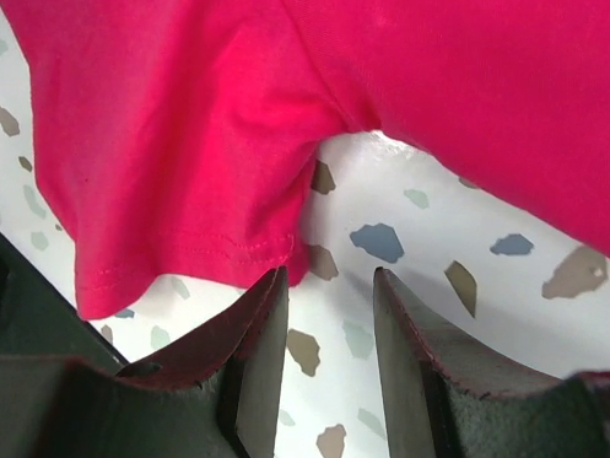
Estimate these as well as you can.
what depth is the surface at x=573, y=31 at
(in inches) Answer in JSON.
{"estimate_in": 4.5}

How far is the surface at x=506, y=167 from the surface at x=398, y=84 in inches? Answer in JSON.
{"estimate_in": 1.5}

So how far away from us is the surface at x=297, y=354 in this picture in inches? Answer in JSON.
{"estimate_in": 7.4}

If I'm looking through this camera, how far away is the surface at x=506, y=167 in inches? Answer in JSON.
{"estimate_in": 5.0}

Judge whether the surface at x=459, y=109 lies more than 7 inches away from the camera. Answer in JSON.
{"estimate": false}

